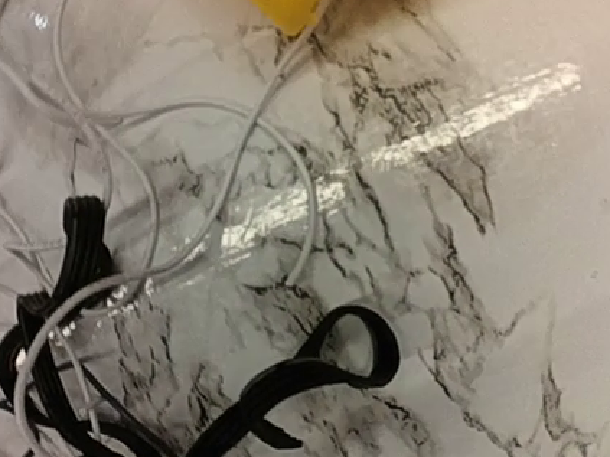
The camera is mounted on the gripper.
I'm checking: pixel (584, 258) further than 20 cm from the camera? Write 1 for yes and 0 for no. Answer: 0
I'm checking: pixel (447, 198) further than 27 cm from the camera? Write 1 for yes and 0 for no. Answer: 0
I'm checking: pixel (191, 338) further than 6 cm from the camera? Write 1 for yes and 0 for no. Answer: 1
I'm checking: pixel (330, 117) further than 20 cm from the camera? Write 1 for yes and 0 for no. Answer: 0
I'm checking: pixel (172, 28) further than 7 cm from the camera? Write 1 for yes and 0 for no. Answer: 1
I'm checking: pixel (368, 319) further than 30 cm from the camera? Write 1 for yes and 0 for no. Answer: 0
